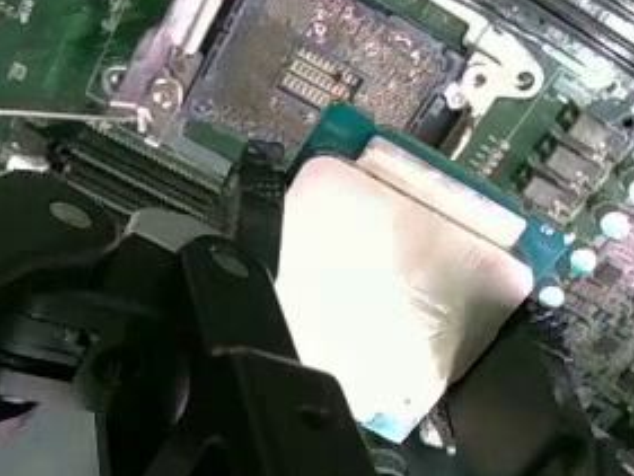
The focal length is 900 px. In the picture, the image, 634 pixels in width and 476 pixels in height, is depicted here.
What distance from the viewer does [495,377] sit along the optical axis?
5.78 inches

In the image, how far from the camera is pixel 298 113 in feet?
0.819

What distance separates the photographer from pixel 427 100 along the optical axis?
246mm

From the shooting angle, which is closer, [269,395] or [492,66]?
[269,395]

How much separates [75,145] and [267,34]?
0.206 feet

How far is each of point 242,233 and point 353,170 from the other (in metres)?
0.023

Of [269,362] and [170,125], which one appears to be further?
[170,125]

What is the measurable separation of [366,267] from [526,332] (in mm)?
28

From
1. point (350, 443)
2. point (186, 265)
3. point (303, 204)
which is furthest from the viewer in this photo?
point (303, 204)

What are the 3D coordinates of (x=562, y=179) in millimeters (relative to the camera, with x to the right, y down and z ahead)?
(69, -16, 256)

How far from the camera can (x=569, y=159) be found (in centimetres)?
24.7

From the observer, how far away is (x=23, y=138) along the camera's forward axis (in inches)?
9.44

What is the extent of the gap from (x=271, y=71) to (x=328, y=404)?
0.168 m

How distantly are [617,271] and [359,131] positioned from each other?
0.160 meters

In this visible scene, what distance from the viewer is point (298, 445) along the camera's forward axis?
0.079 meters

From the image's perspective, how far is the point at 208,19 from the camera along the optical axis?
234 mm

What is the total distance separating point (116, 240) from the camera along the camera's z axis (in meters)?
0.107

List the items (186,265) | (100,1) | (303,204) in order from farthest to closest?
(100,1) > (303,204) > (186,265)

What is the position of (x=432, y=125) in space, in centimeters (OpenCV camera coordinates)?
(3.1, -3.0, 25.0)

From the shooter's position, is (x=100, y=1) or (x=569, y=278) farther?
(x=569, y=278)

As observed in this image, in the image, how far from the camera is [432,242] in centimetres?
14.2

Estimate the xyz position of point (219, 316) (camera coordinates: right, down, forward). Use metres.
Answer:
(-0.011, 0.009, 0.097)

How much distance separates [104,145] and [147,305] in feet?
0.530
